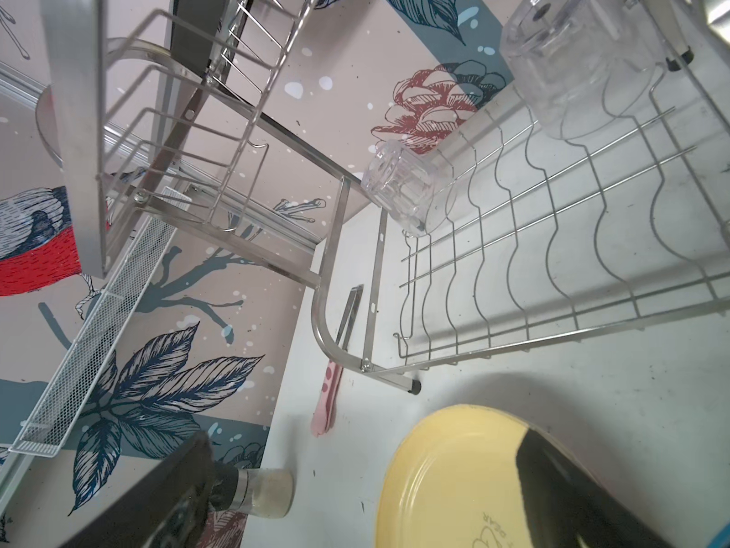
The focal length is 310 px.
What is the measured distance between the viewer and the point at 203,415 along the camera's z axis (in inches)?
25.67

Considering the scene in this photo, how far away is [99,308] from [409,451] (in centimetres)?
59.9

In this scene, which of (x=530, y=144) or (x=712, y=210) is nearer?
(x=712, y=210)

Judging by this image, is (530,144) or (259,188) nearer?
(530,144)

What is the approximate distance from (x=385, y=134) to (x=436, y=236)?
248mm

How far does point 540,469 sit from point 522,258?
26.6 cm

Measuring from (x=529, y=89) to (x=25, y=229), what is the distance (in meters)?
0.82

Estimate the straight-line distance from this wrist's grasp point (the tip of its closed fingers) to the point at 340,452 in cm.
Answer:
39.6

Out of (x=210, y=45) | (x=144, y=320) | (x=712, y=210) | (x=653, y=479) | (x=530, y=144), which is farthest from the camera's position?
(x=144, y=320)

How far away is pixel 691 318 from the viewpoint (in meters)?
0.20

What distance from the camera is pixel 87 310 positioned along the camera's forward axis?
0.59m

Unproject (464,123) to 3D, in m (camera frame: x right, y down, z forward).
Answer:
(0.161, -0.227, 0.492)

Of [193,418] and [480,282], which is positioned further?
[193,418]

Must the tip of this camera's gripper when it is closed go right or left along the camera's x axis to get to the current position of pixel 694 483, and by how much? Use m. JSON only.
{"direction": "right", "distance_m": 0.190}

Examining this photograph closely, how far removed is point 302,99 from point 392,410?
50.8 centimetres

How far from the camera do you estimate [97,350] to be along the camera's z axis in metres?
0.55

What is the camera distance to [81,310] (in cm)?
58.0

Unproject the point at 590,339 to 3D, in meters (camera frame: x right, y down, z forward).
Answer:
(0.180, 0.049, 0.244)

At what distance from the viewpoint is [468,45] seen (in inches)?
17.19

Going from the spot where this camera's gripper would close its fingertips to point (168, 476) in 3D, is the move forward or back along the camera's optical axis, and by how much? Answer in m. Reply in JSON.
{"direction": "back", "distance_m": 0.020}

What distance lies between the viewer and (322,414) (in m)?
0.48

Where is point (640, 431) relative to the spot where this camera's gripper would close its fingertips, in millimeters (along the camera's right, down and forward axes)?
(182, 48, 107)

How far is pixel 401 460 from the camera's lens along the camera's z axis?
28.5cm

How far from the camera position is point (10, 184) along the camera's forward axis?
56.5cm

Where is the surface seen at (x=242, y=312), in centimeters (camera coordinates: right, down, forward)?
(-29.7, 8.7, 75.3)

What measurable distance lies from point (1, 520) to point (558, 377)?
2.583 ft

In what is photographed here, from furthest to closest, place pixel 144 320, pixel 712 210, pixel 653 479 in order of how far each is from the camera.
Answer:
pixel 144 320
pixel 712 210
pixel 653 479
